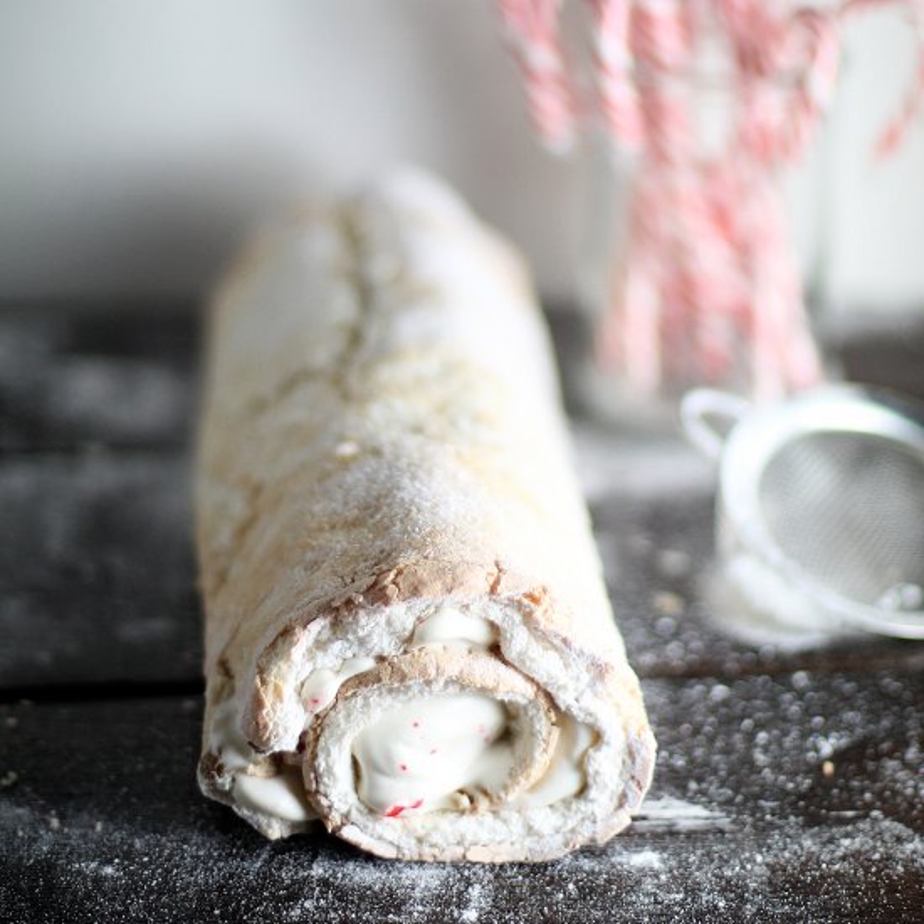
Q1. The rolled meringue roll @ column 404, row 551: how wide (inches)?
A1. about 3.9 inches

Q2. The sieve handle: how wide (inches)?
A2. about 0.8 inches

